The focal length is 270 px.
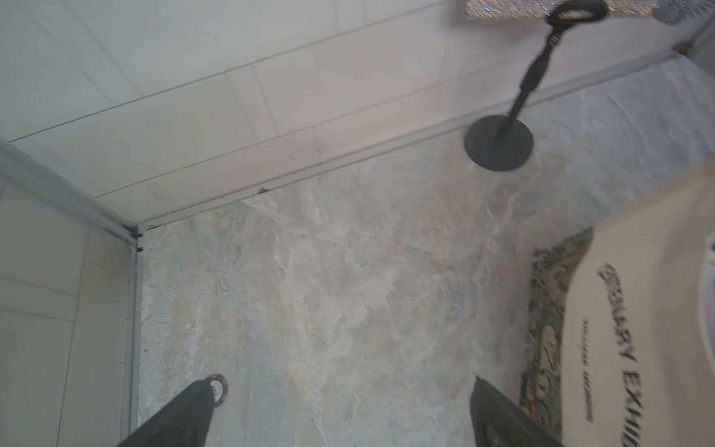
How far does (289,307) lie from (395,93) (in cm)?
37.2

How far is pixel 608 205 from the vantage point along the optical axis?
453 mm

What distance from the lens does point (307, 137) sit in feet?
1.58

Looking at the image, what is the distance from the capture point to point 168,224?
47.2 cm

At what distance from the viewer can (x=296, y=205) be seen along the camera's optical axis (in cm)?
47.9

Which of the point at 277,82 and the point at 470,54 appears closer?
the point at 277,82

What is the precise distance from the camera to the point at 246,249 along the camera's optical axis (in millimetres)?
445

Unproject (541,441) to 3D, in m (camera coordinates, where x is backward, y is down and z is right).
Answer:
(-0.064, 0.048, 0.043)

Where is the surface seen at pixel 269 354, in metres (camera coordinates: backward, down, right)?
(-0.372, 0.174, -0.126)

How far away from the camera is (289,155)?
19.62 inches

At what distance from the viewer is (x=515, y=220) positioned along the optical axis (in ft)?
1.47

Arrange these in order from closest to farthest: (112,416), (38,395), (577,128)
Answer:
(38,395) → (112,416) → (577,128)

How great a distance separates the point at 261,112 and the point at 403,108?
25.0 centimetres

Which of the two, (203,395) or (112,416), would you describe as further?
(112,416)

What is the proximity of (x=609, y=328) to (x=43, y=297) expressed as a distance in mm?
624

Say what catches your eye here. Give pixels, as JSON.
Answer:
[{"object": "poker chip", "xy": [219, 389]}]

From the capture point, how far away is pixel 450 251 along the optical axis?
1.409ft

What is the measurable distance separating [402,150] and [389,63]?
0.14 meters
